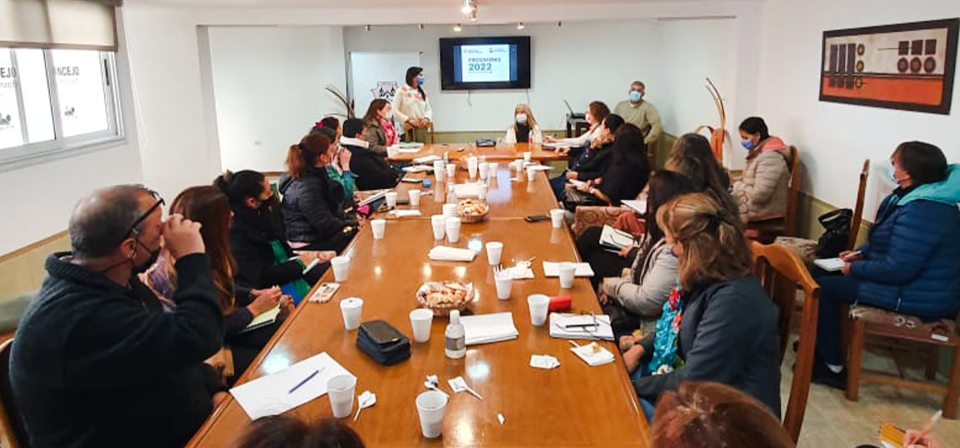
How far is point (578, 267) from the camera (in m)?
2.623
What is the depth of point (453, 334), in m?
1.883
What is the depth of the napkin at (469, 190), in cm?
447.7
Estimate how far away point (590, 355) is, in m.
1.900
